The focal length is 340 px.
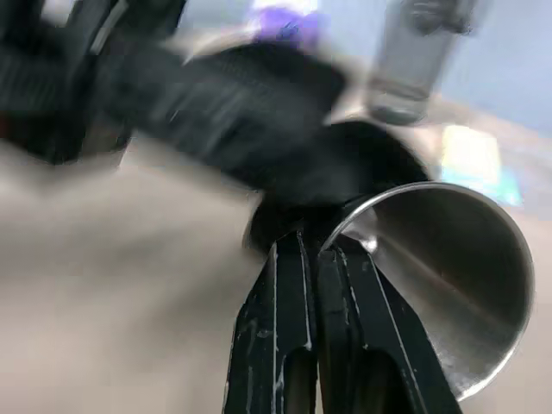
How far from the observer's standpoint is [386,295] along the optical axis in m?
0.065

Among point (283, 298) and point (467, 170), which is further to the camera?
point (467, 170)

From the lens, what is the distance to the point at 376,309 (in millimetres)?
63

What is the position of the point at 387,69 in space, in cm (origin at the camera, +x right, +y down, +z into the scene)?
(14.5, -17.1, 42.0)

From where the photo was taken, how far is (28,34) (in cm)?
7.8

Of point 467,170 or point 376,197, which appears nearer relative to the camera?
point 376,197

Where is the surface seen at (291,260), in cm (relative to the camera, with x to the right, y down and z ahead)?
(0.4, 1.1, 7.3)

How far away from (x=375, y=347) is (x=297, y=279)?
0.061 feet

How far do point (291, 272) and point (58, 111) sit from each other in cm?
6.7

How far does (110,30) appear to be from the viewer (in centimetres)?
7.9

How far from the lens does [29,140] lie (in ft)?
0.279

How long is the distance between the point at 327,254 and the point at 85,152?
7.0 cm

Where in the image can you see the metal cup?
(441, 258)

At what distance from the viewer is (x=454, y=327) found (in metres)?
0.108

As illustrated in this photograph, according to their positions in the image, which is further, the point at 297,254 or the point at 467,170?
the point at 467,170

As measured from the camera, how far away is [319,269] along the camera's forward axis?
2.88 inches

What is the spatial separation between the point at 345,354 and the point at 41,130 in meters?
0.087

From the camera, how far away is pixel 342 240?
8.1cm
